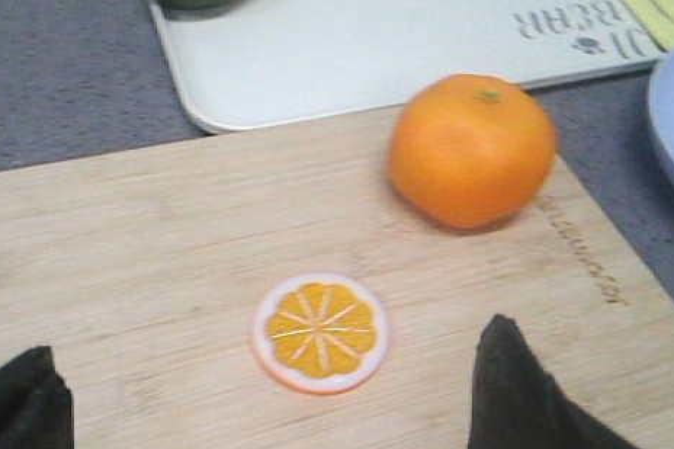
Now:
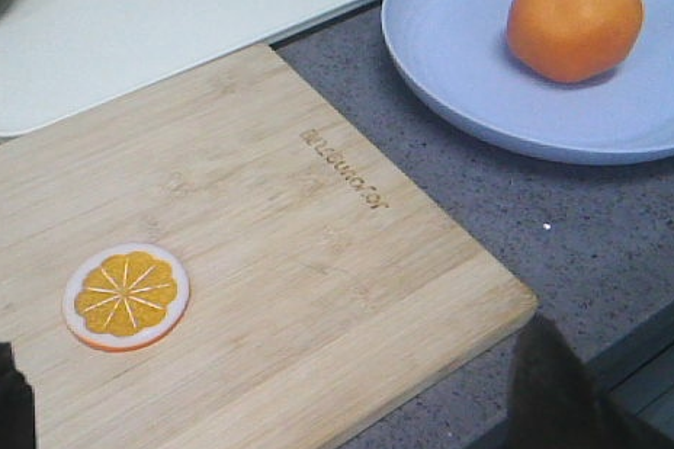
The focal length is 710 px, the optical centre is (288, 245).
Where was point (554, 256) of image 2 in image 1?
out of view
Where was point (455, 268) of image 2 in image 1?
out of view
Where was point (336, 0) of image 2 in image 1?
[587, 62]
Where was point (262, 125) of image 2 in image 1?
hidden
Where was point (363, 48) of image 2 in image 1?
[610, 119]
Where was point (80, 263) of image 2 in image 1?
[278, 282]
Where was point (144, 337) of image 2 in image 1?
[332, 384]
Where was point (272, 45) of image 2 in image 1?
hidden
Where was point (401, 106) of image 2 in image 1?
[649, 194]
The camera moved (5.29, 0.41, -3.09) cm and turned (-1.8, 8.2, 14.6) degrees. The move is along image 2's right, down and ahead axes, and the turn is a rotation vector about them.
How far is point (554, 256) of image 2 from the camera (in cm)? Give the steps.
In image 1: out of view, so can't triangulate
Estimated depth ≈ 35.9 cm
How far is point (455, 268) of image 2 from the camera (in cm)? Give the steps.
In image 1: out of view, so can't triangulate
Estimated depth ≈ 33.7 cm
